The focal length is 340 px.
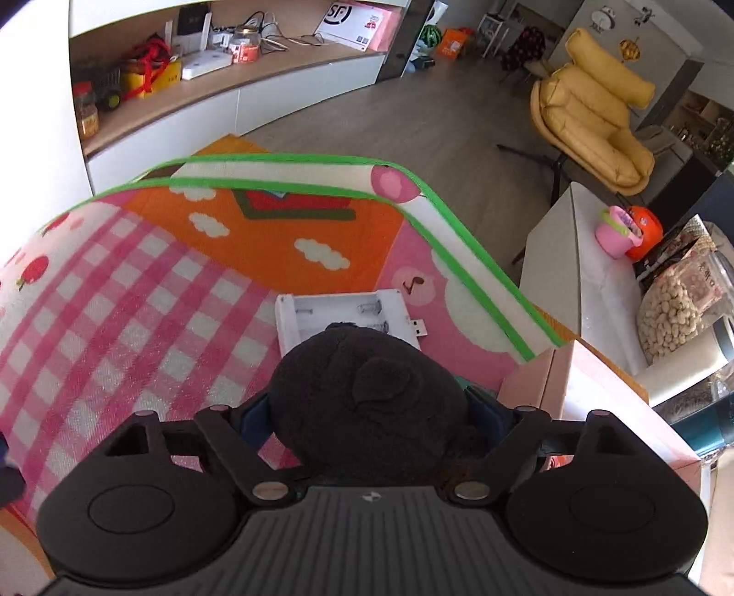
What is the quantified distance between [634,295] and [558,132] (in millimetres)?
1034

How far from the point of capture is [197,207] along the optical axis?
0.21 m

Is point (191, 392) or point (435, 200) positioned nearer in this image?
point (191, 392)

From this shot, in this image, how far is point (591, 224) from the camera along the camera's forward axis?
73.2 cm

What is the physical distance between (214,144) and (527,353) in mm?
332

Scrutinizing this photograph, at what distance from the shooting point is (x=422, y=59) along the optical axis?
2184mm

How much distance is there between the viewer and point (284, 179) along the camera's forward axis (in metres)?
0.26

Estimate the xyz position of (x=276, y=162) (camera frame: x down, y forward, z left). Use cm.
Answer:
(-12.6, 26.6, 8.1)

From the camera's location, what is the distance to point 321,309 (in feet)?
0.63

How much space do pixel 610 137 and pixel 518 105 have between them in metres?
1.51

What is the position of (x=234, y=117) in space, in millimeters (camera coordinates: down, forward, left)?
(-668, 988, 475)

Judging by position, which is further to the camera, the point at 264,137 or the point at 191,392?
the point at 264,137

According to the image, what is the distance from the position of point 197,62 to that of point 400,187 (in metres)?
1.07

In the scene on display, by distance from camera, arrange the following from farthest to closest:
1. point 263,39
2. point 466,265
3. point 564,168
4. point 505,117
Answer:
point 505,117 > point 564,168 > point 263,39 > point 466,265

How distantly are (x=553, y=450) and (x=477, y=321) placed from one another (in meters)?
0.17

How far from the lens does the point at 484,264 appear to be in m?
0.28

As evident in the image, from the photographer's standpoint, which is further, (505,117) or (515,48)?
(515,48)

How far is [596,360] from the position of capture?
16.4cm

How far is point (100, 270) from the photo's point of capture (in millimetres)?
162

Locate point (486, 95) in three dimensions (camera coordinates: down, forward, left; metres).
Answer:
(-1.852, 2.420, -1.001)

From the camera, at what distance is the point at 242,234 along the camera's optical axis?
0.22 meters

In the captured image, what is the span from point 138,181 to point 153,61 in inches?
32.69

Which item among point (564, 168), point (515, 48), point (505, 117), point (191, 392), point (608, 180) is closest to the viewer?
point (191, 392)
